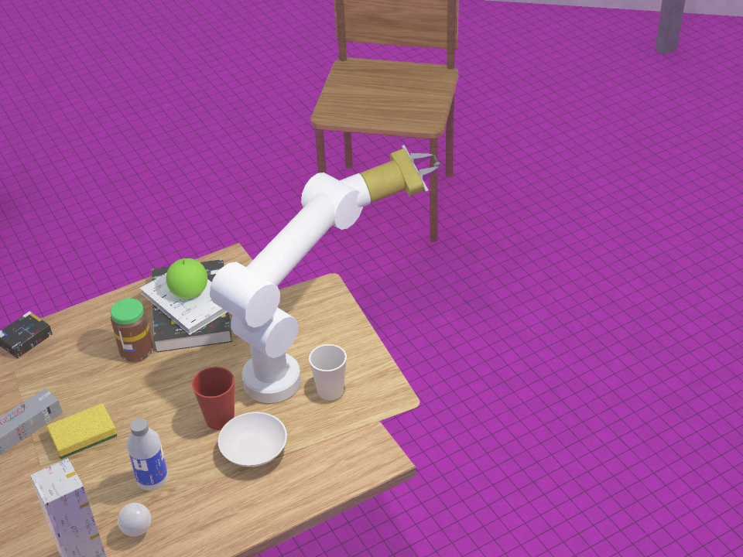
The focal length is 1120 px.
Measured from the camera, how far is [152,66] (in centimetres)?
483.4

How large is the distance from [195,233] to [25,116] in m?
1.11

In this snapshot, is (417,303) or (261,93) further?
(261,93)

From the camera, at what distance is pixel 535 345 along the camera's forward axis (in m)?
3.50

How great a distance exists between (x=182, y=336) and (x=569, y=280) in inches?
70.67

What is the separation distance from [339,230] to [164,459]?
202.7 centimetres

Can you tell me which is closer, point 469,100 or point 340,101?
point 340,101

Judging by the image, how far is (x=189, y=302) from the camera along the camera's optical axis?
230.8 centimetres

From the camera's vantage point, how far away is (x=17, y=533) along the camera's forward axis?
1955 mm

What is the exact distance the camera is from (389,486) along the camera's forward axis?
202.9 centimetres

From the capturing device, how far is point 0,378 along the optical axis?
2235mm

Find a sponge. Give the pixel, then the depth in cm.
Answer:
[81,431], 208.9 cm

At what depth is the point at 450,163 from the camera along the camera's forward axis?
4.13 m

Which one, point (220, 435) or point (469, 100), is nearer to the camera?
point (220, 435)

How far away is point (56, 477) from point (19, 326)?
611 millimetres

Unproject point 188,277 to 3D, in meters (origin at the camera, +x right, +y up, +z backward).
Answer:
(-0.369, 0.002, -2.266)

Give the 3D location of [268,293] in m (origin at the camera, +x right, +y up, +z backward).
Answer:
(-0.181, -0.027, -1.982)

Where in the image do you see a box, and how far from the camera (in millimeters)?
(24,334), 2286 millimeters

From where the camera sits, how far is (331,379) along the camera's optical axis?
2.11 meters
